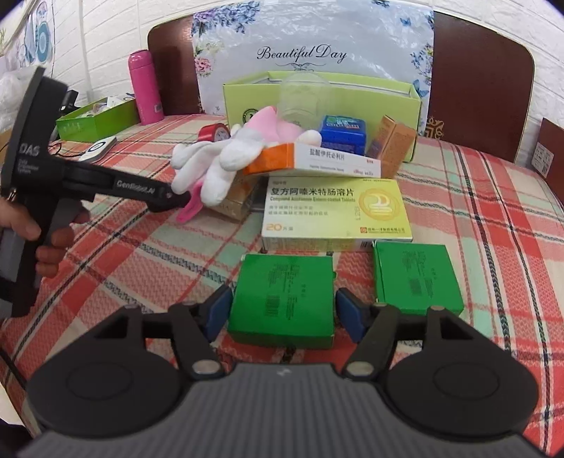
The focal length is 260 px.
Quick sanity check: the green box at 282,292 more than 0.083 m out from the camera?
yes
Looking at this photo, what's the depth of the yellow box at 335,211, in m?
0.205 m
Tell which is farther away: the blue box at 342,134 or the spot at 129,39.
the spot at 129,39
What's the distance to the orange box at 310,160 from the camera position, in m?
0.182 m
